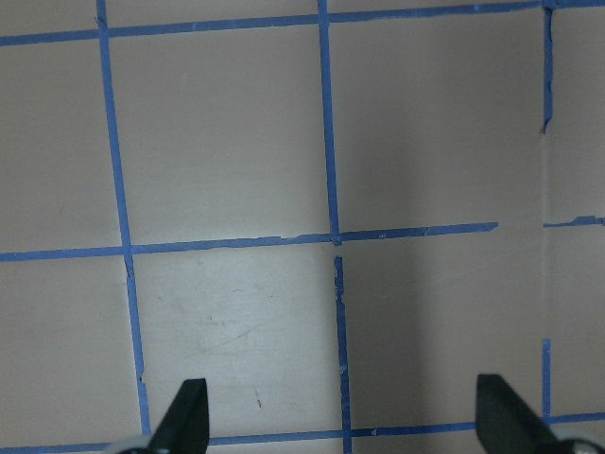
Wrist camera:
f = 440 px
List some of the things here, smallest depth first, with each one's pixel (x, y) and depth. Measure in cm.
1. blue tape: [547, 26]; 47.5 cm
2. blue tape: [80, 35]; 47.6 cm
3. blue tape: [585, 220]; 50.0 cm
4. blue tape: [456, 229]; 50.1 cm
5. blue tape: [66, 253]; 50.5 cm
6. blue tape: [546, 343]; 51.7 cm
7. blue tape: [583, 417]; 52.8 cm
8. blue tape: [468, 426]; 52.9 cm
9. blue tape: [325, 434]; 53.0 cm

